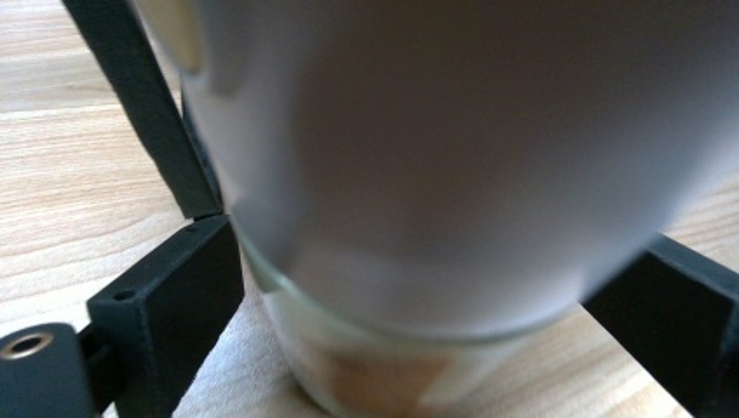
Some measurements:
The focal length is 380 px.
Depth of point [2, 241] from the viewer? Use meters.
0.145

